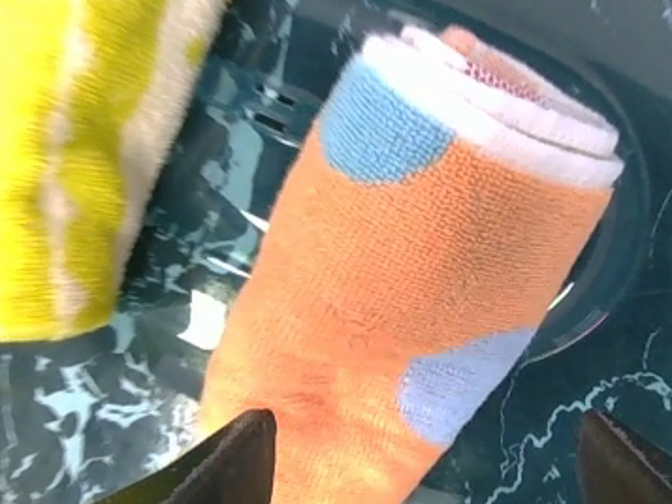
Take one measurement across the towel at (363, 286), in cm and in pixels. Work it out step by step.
Actual size ≈ 6.9 cm
Edge pixels: (267, 233), (511, 368)
Size in pixels = √((511 − 267)² + (368 − 233)²) = 279 px
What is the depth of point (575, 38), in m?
0.22
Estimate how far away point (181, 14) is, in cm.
18.9
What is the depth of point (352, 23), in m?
0.22
